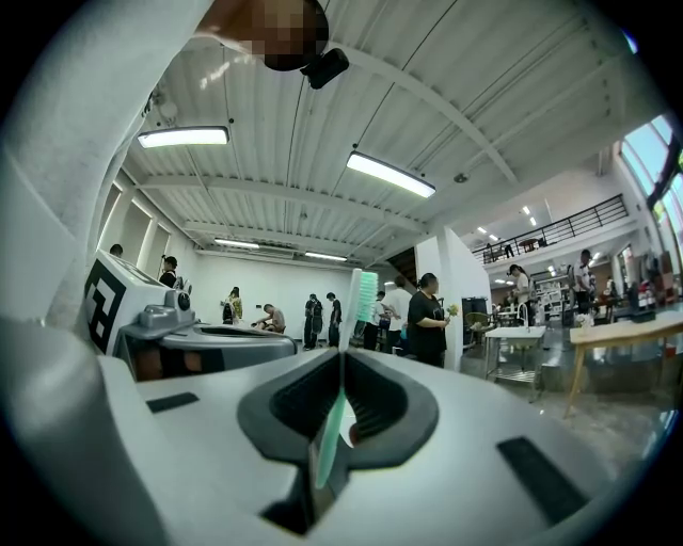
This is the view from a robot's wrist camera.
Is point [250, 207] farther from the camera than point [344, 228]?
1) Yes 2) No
2) No
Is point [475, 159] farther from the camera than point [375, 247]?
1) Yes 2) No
2) No
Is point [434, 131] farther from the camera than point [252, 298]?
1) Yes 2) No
2) No
